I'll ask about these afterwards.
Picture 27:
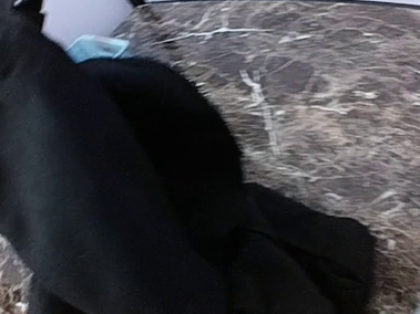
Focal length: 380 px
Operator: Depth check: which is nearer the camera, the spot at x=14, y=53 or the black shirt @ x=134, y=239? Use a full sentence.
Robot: Of the spot at x=14, y=53 and the black shirt @ x=134, y=239, the shallower in depth is the spot at x=14, y=53.
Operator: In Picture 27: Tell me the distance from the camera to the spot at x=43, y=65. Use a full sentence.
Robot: The spot at x=43, y=65 lies at roughly 123 mm from the camera.
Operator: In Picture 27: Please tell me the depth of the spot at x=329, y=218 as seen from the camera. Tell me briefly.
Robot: The depth of the spot at x=329, y=218 is 299 mm.
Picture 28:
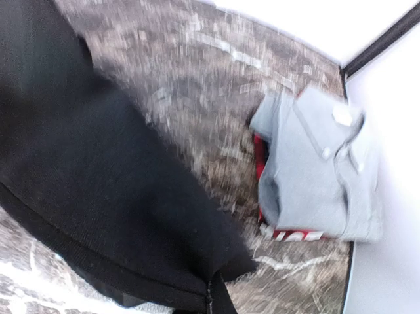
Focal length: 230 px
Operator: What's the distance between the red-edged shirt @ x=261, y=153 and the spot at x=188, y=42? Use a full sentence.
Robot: As the crow flies, the red-edged shirt @ x=261, y=153 to the spot at x=188, y=42 is 233 mm.
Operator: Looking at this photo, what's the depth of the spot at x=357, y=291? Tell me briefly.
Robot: The spot at x=357, y=291 sits 327 mm from the camera.
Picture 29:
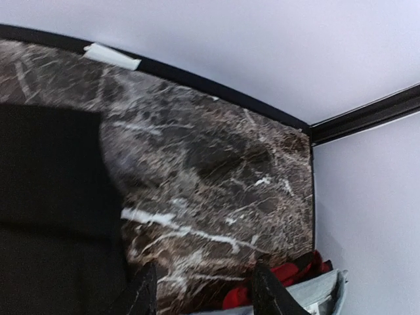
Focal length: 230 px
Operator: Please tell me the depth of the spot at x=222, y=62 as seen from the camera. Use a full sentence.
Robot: By my estimate, the spot at x=222, y=62 is 256 mm from the camera.
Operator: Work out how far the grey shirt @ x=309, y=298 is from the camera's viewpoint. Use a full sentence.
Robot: From the viewpoint of this photo, the grey shirt @ x=309, y=298 is 182 mm away.
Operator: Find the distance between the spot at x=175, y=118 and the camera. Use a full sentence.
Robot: The spot at x=175, y=118 has a depth from the camera of 229 mm.
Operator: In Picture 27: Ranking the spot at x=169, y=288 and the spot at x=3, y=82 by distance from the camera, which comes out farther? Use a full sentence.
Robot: Comparing the spot at x=3, y=82 and the spot at x=169, y=288, the more distant object is the spot at x=169, y=288.
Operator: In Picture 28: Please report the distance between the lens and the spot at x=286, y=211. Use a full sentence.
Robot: From where the picture was taken, the spot at x=286, y=211 is about 232 mm away.
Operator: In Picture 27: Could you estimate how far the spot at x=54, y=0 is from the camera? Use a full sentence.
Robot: By my estimate, the spot at x=54, y=0 is 782 mm from the camera.
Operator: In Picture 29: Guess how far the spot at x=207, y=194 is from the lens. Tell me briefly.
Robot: The depth at the spot at x=207, y=194 is 228 mm.
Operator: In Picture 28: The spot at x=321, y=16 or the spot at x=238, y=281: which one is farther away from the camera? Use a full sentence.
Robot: Of the spot at x=321, y=16 and the spot at x=238, y=281, the more distant from the viewpoint is the spot at x=321, y=16.
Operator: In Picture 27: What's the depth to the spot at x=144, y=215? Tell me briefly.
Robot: The depth at the spot at x=144, y=215 is 148 mm.
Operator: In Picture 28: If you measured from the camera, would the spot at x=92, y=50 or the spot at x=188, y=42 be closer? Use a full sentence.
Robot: Weighing the spot at x=92, y=50 against the spot at x=188, y=42 for camera distance, the nearer is the spot at x=92, y=50.
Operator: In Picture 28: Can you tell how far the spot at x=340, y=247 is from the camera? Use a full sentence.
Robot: The spot at x=340, y=247 appears at a camera distance of 322 mm.
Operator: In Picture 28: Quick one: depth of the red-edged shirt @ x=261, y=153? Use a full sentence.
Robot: The red-edged shirt @ x=261, y=153 has a depth from the camera of 321 mm.
